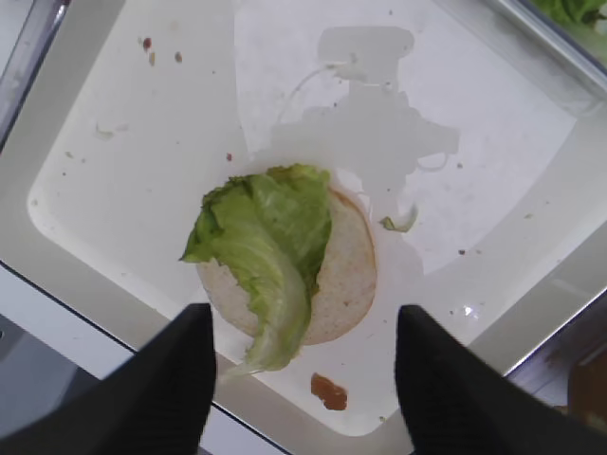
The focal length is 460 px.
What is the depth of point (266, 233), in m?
0.190
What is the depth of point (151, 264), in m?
0.251
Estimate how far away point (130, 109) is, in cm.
22.4
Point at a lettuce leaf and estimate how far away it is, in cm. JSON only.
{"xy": [264, 223], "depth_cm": 18.9}
